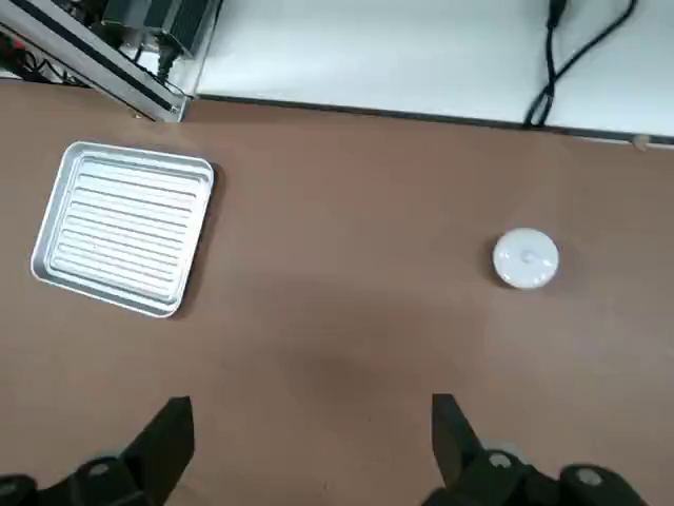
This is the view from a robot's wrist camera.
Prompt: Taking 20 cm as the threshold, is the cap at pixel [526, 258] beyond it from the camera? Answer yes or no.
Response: Yes.

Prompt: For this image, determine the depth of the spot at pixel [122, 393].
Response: 49.3 cm.

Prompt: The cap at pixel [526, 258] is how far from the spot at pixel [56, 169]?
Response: 62.7 cm.

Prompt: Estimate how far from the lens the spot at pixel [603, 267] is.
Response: 36.1 cm.

